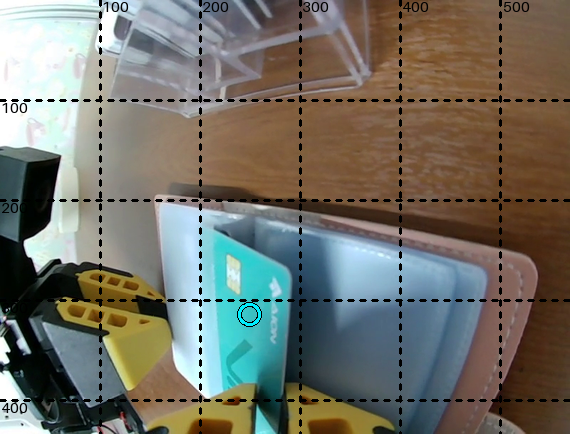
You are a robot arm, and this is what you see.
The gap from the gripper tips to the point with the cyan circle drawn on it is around 2.9cm.
